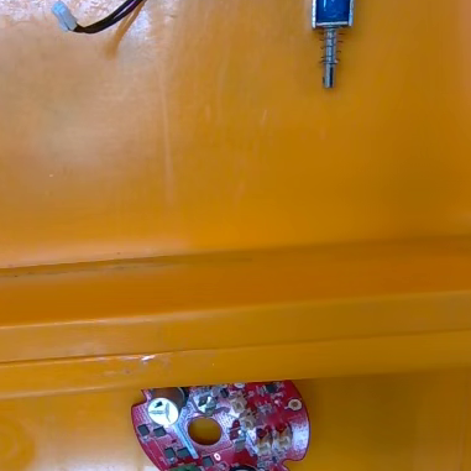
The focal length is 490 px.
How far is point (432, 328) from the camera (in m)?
0.173
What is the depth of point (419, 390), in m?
0.253
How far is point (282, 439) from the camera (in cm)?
24.5
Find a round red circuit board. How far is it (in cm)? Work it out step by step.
Position in the image: (220, 441)
Opposite edges: (144, 454), (310, 444)
Size in the image = √((310 − 144)² + (454 − 444)²) = 166 px
Actual size ≈ 8.8 cm
Distance from the camera = focal length × actual size / size in the image = 490 × 8.8 / 166 = 26.0 cm
